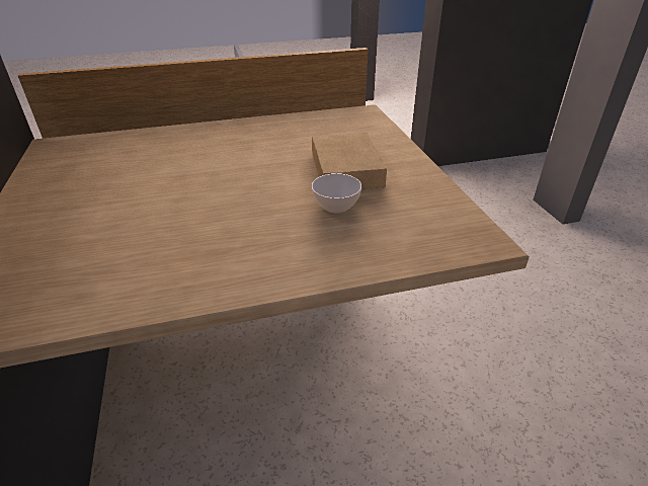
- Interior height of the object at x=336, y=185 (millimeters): 44
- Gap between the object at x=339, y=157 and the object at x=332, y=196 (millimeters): 9
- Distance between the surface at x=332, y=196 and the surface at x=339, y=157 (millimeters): 110
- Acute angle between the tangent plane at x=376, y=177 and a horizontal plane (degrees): 90
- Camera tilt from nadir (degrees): 54
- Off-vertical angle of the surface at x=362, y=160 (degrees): 90
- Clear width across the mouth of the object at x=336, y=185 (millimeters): 96
